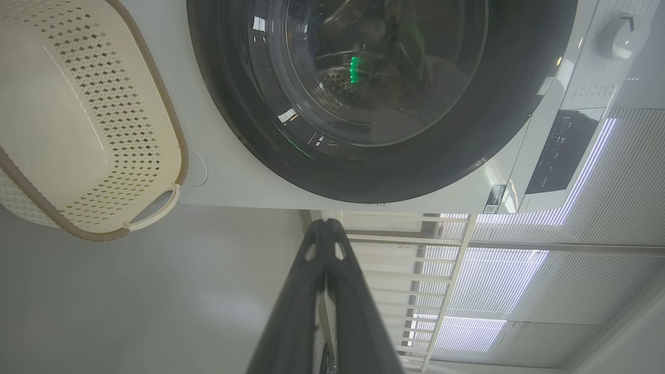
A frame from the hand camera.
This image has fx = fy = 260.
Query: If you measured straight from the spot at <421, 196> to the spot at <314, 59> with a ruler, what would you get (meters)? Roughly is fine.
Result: 0.29 m
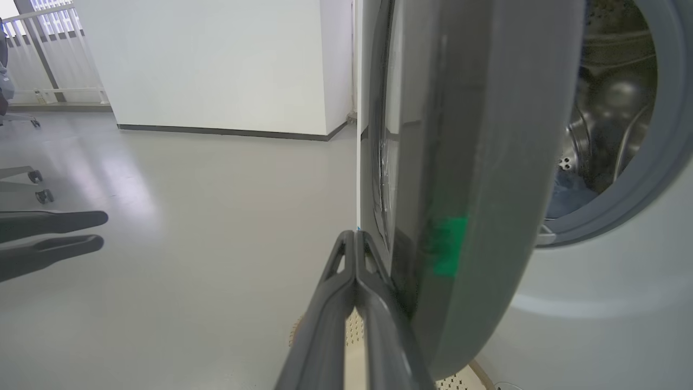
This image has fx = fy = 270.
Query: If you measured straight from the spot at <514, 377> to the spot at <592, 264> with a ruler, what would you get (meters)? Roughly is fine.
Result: 0.19 m
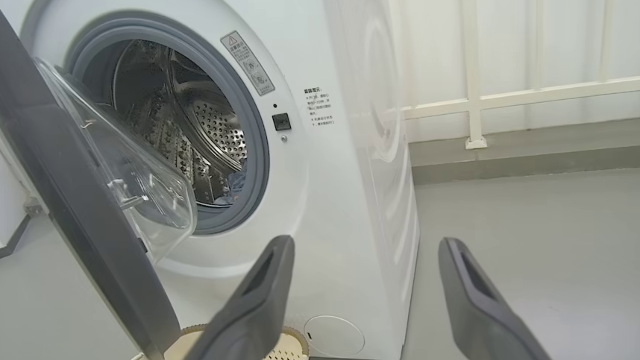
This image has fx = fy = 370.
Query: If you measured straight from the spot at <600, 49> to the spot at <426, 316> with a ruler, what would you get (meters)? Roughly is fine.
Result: 0.92 m
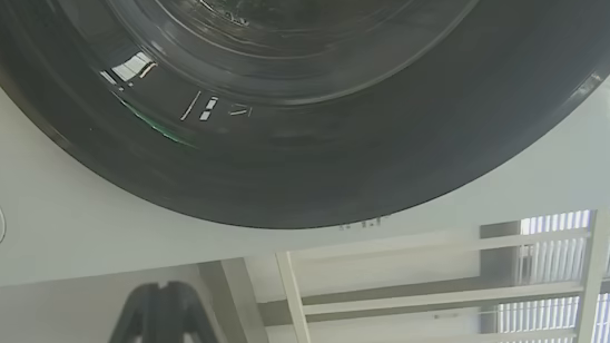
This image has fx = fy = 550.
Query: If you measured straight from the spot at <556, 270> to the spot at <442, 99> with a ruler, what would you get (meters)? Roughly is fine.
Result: 1.32 m
